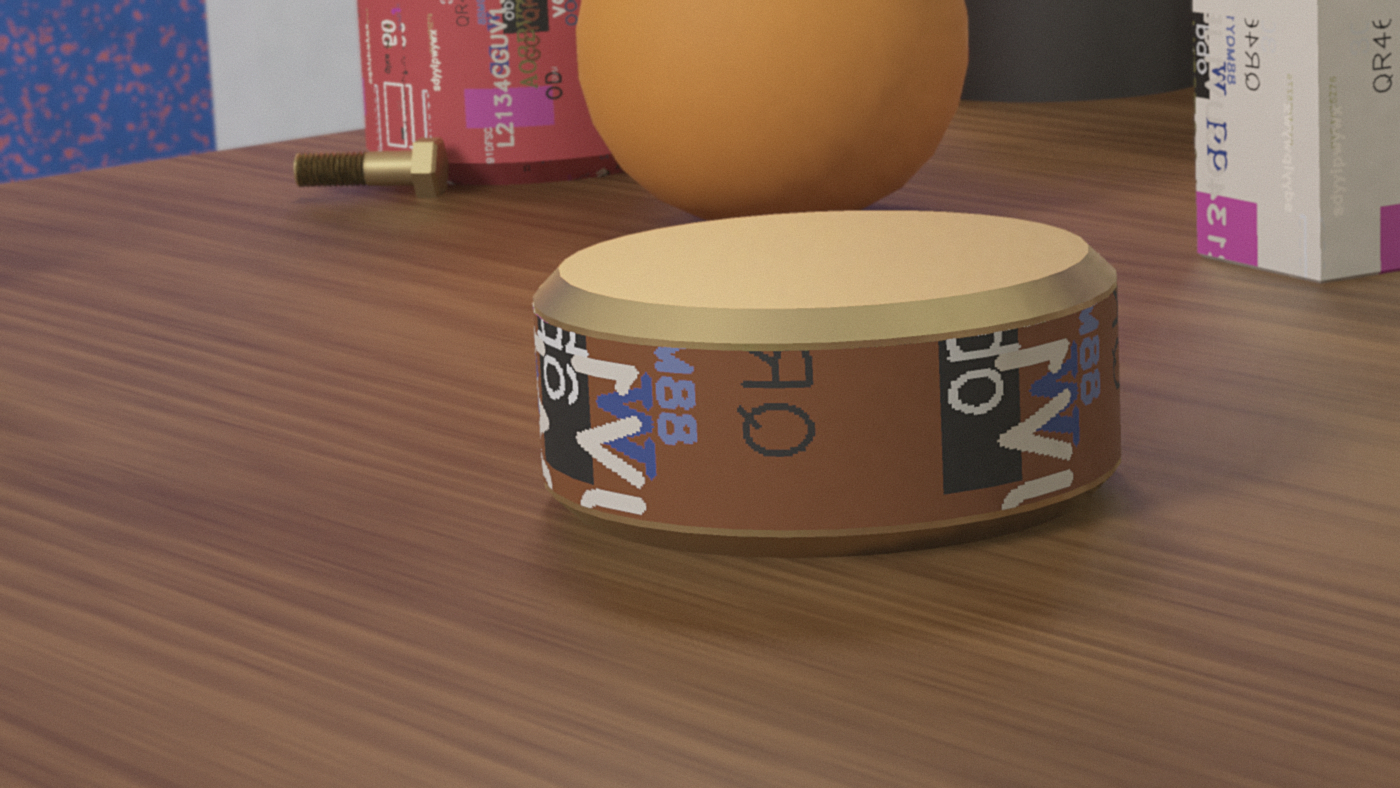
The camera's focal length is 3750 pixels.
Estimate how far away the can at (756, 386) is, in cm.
53.6
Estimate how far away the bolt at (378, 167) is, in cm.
85.2
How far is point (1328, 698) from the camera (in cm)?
44.2
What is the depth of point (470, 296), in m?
0.717
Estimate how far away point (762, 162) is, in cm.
74.3
